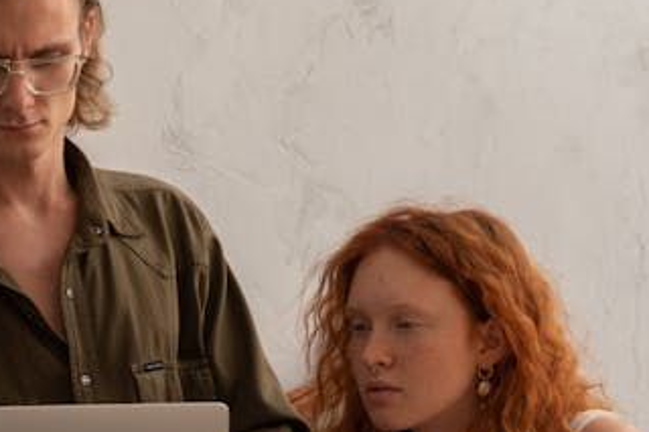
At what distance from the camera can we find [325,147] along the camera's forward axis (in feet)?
9.42

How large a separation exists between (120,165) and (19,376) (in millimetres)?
474

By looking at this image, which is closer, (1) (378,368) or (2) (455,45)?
(1) (378,368)

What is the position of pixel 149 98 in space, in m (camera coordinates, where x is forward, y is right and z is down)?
(2.63, -0.25, -0.17)

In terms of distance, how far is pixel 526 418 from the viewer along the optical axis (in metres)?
2.21

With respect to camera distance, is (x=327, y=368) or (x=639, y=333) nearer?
(x=327, y=368)

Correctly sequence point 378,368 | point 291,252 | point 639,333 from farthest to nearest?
point 639,333
point 291,252
point 378,368

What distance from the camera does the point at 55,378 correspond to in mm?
2227

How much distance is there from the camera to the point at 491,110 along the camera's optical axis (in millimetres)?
3119

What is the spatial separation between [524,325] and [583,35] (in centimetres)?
115

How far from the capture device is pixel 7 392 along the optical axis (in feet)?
7.21

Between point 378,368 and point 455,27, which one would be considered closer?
point 378,368

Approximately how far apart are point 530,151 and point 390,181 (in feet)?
1.11

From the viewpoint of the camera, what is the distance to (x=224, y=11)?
273cm

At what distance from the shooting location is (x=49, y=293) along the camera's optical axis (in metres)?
2.26

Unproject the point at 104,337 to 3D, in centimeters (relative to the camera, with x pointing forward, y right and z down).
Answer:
(226, -28, 15)

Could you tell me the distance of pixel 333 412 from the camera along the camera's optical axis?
2.46m

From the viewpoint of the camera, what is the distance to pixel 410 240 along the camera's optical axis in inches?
89.4

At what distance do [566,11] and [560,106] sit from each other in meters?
0.17

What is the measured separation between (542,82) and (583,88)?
0.11 m

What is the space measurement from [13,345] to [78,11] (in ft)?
1.38

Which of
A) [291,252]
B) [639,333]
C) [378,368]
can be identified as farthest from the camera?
[639,333]

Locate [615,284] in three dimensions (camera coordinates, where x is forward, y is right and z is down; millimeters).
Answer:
(3315, 533, 126)
